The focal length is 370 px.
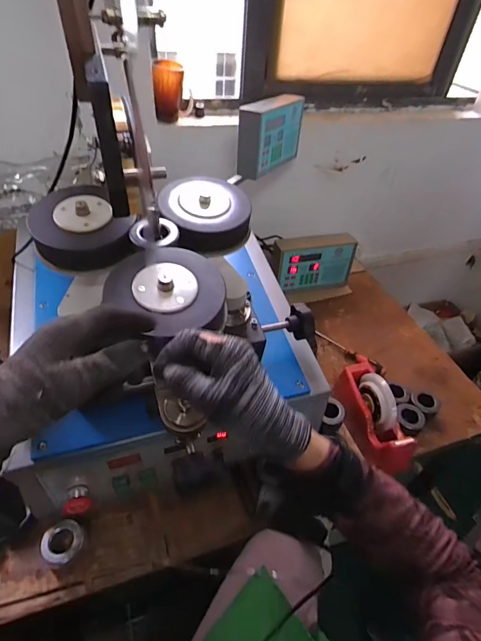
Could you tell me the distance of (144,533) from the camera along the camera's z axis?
1.985 feet

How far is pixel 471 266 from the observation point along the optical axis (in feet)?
5.357

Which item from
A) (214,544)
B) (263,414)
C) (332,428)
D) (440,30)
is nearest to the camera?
(263,414)

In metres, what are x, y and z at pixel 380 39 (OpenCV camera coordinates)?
(0.370, -0.744, 0.981)

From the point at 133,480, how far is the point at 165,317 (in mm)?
341

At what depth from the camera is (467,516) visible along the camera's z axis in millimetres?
1213

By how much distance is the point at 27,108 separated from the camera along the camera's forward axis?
2.634 ft

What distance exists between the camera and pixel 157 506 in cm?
63.1

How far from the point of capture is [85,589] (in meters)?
0.549

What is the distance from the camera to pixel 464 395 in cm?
85.1

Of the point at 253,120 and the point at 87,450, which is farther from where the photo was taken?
the point at 253,120

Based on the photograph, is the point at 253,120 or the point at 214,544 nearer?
the point at 214,544

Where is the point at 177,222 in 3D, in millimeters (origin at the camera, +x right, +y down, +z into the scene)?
(-85, -132, 494)

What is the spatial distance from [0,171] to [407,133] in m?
1.196

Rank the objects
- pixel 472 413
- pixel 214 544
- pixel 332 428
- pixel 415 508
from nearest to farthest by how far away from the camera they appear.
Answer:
1. pixel 415 508
2. pixel 214 544
3. pixel 332 428
4. pixel 472 413

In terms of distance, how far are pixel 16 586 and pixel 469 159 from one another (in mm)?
1730

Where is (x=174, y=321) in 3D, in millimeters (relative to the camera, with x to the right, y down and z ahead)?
(-68, 1, 383)

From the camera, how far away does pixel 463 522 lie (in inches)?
48.25

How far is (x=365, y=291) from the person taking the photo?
1095 millimetres

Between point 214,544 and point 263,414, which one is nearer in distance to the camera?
point 263,414

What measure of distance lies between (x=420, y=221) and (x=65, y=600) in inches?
61.88

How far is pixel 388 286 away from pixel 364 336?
83.6 cm

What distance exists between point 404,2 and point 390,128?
290 millimetres
